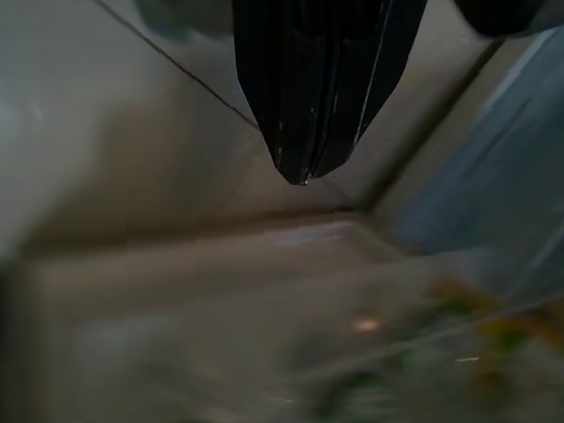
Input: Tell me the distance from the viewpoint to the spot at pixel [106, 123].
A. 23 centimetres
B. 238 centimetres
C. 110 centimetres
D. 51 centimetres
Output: D.
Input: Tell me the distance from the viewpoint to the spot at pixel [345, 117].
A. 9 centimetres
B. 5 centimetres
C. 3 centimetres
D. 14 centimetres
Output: A.
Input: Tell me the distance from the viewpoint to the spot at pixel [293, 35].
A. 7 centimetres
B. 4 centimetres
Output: A.
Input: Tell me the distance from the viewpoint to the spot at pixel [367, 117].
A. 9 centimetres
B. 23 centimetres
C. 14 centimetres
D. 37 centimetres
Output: A.
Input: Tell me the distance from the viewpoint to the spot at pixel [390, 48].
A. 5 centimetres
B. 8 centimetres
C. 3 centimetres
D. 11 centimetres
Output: B.
